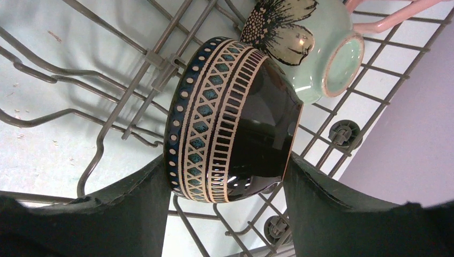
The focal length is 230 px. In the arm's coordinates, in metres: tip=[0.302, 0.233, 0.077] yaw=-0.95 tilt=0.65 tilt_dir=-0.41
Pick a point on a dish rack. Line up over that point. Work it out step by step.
Dish rack: pixel (342, 141)
Spot straight below the gripper: (182, 112)
Error right in the picture ≈ 0.129 m
Error up in the picture ≈ -0.037 m
Picture right, in the arm's axes = (cos(yaw), sin(yaw)) = (cos(-0.95), sin(-0.95)) = (0.582, -0.813)
Picture up, in the arm's axes = (-sin(yaw), cos(yaw)) = (0.813, 0.582)
Move = error right · picture right + error up · picture up = 0.129 · (0.582, -0.813) + (-0.037) · (0.813, 0.582) = (0.045, -0.126) m
Goal = tip + move = (0.302, 0.233) + (0.045, -0.126) = (0.347, 0.107) m
Length of the move = √(0.045² + (-0.126)²) = 0.134 m
Lined up before moving (within 0.02 m)? 0.134 ≥ 0.02, so no
